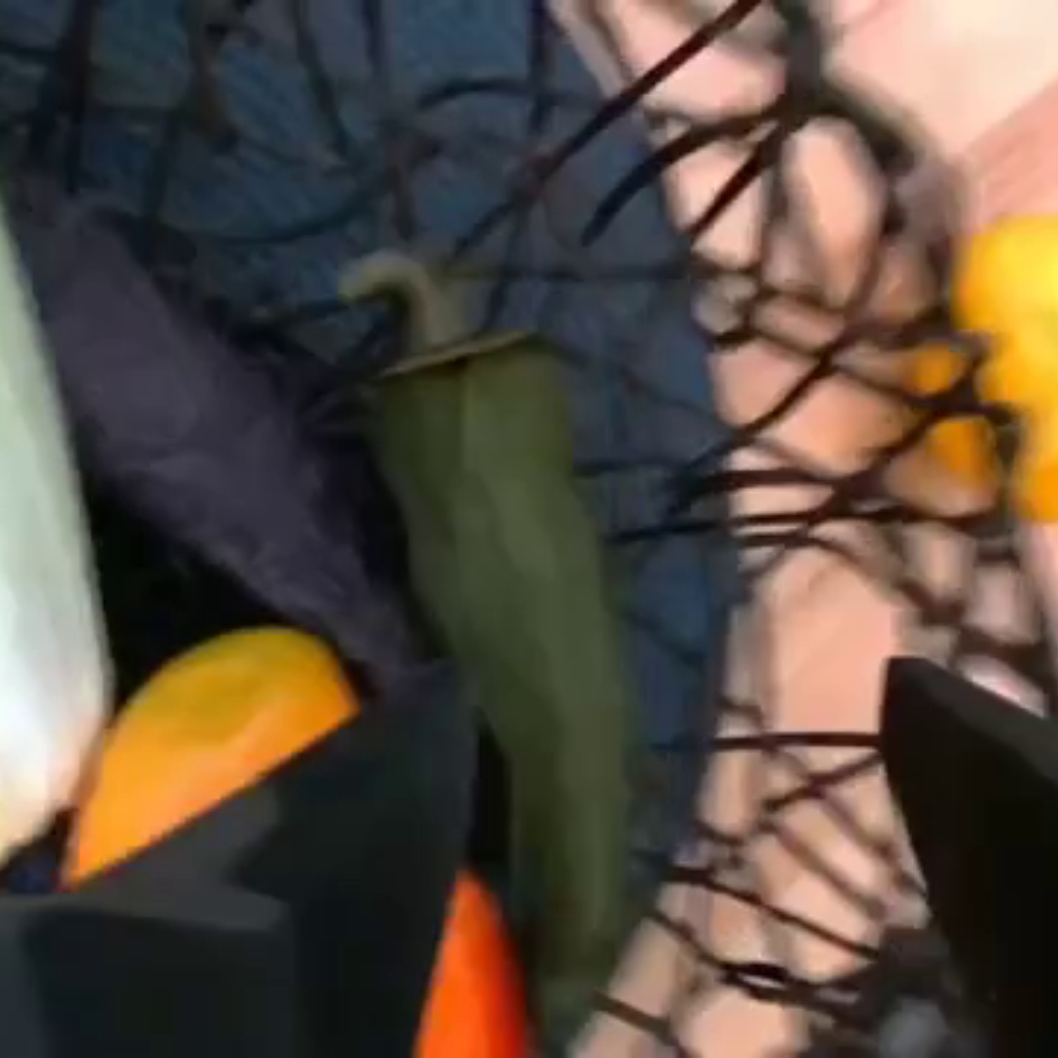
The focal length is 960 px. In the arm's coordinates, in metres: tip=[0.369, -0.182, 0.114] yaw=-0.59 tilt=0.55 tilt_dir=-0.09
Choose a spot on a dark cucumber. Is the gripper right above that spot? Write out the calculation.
Dark cucumber: at (506, 592)
Spot straight below the gripper: (465, 619)
Gap right in the picture: about 0.006 m
Gap up in the picture: about 0.004 m
Picture right, in the arm's axes = (cos(yaw), sin(yaw)) = (cos(-0.59), sin(-0.59)) = (0.831, -0.556)
Picture up, in the arm's axes = (-sin(yaw), cos(yaw)) = (0.556, 0.831)
Move = gap right * picture right + gap up * picture up = 0.006 * (0.831, -0.556) + 0.004 * (0.556, 0.831) = (0.007, 0.000) m
Goal = tip + move = (0.369, -0.182) + (0.007, 0.000) = (0.376, -0.182) m
Length of the move = sqrt(0.007^2 + 0.000^2) = 0.007 m
Lined up (within 0.02 m)? 0.007 < 0.02, so yes
